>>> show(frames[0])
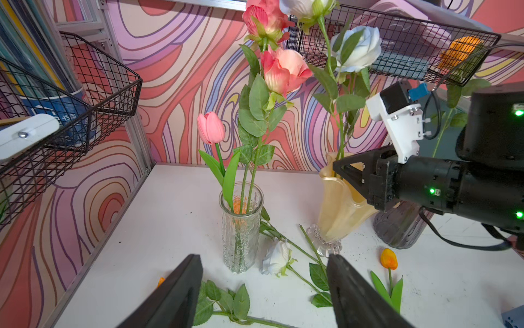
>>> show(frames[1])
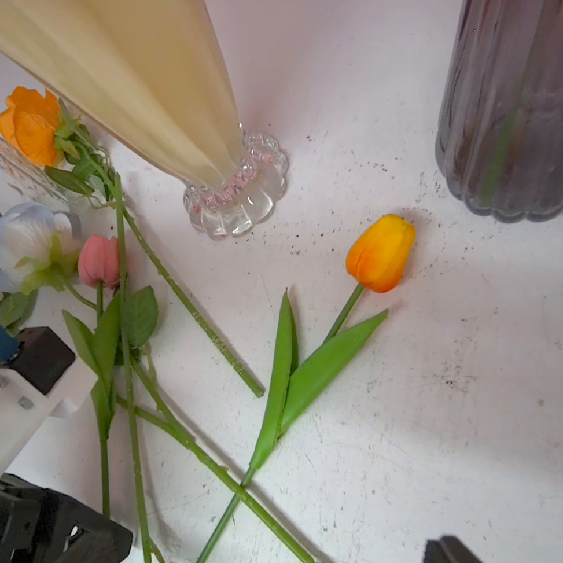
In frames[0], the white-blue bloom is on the right.
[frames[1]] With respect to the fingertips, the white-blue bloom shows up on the left side of the frame.
